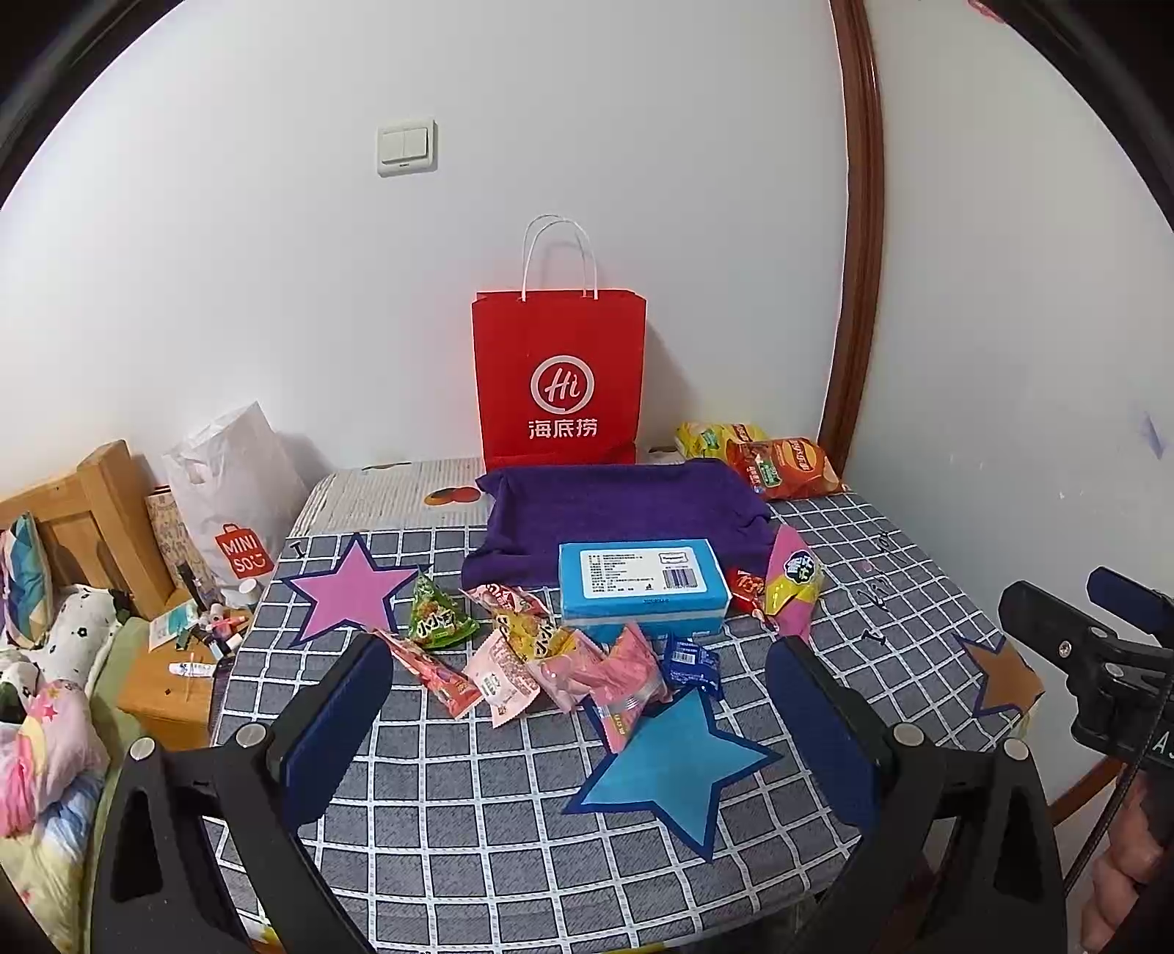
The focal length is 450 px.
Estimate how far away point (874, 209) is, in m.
0.570
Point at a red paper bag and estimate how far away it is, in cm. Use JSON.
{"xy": [560, 359], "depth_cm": 56.7}
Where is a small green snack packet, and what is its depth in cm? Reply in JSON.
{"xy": [438, 624], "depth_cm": 40.5}
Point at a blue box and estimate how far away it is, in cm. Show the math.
Position in the image: (662, 584)
Endpoints: (562, 593), (727, 588)
Size in pixels = √((727 - 562)² + (593 - 588)²) = 165 px
Physical size ≈ 15.5 cm
Depth = focal length · physical size / size in pixels = 450 · 15.5 / 165 = 42.3 cm
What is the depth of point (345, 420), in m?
0.665
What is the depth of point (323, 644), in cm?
38.7
